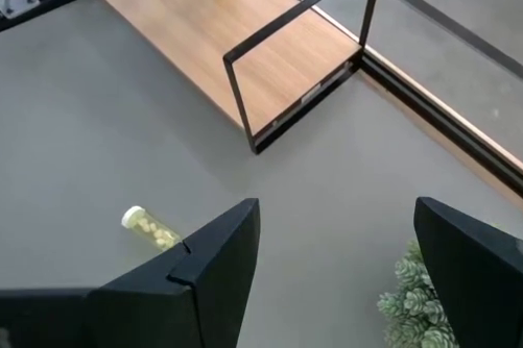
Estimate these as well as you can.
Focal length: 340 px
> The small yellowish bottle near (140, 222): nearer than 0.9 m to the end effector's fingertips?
Yes.
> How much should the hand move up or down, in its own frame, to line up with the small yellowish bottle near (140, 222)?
0.146 m down.
